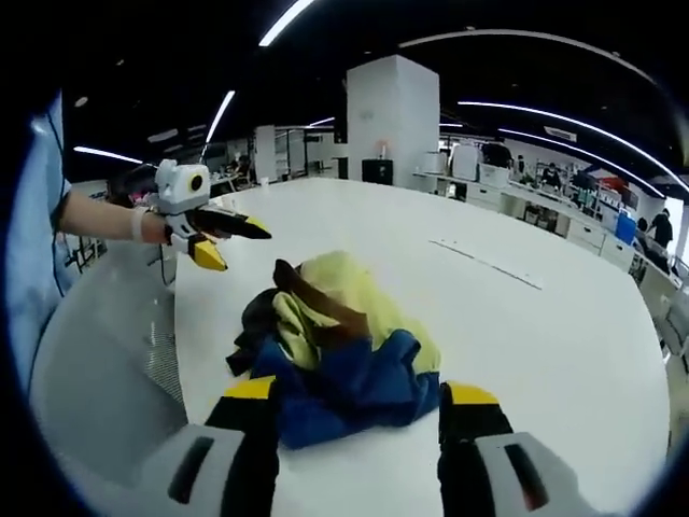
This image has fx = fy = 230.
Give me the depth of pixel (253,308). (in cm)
about 26.1 centimeters
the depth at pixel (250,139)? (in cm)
about 498.1 centimeters
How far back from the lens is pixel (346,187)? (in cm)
about 125.5 centimeters
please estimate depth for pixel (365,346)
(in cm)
about 17.1 centimeters
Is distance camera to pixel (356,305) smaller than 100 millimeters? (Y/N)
N
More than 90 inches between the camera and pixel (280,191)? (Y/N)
N
